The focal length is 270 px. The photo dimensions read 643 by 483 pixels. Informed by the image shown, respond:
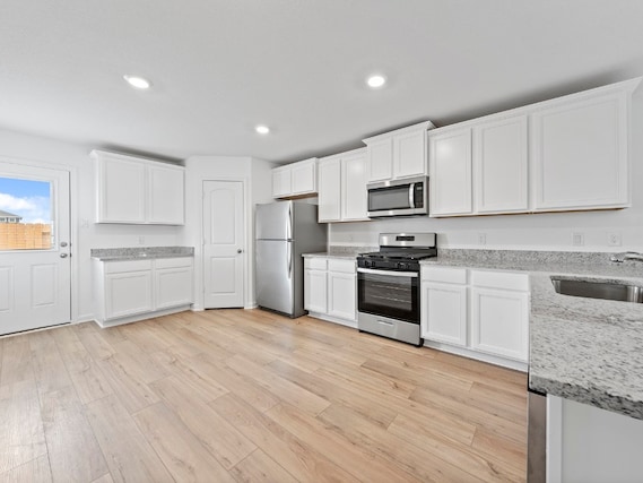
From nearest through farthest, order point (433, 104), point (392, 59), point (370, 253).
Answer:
point (392, 59)
point (433, 104)
point (370, 253)

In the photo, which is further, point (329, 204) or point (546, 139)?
point (329, 204)

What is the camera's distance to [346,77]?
2138 millimetres

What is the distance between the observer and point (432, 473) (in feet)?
4.35

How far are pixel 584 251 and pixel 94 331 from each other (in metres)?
5.24

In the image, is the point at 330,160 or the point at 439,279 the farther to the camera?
the point at 330,160

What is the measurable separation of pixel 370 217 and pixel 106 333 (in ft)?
11.2

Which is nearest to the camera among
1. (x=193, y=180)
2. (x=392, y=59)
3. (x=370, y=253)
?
(x=392, y=59)

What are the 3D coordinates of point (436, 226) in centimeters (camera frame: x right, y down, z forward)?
(135, -17, 314)

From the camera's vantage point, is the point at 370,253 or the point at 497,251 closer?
the point at 497,251

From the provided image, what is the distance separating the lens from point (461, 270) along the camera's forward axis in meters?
2.46

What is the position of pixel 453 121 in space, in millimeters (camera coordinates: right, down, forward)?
(1416, -1276, 2855)

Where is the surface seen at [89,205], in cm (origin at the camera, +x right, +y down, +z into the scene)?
(-311, -49, 388)

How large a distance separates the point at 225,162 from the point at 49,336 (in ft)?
9.84

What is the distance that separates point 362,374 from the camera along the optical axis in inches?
88.6

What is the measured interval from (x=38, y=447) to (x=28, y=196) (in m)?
3.23

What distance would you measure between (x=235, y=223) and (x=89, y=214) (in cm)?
186

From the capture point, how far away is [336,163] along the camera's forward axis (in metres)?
3.70

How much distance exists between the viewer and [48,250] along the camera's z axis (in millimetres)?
3599

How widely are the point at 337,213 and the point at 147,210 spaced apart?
2.74 meters

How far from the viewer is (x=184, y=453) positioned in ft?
5.00

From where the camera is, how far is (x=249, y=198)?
4308mm

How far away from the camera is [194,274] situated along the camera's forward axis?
4.31m
